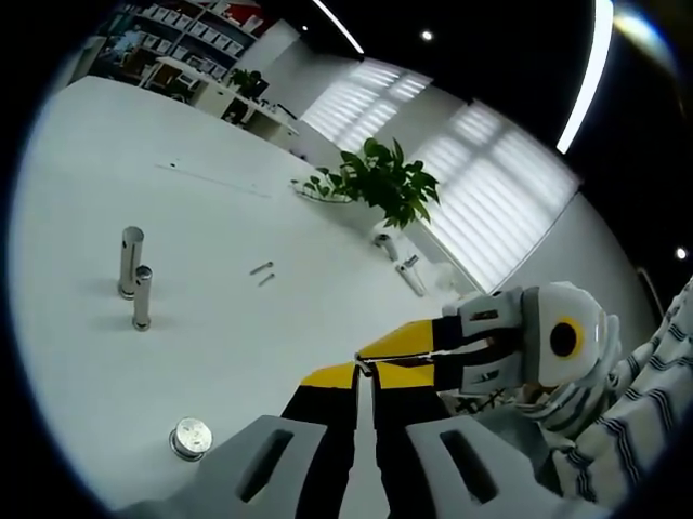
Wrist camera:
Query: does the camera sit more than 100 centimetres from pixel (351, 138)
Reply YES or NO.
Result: YES.
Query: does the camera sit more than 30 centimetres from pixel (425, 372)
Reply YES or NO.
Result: NO.
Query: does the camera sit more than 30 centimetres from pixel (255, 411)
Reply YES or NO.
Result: NO.
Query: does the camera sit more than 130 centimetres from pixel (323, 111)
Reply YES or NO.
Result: YES.
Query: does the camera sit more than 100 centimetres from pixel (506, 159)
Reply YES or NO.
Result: YES.
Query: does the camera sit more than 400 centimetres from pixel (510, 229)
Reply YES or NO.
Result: NO.
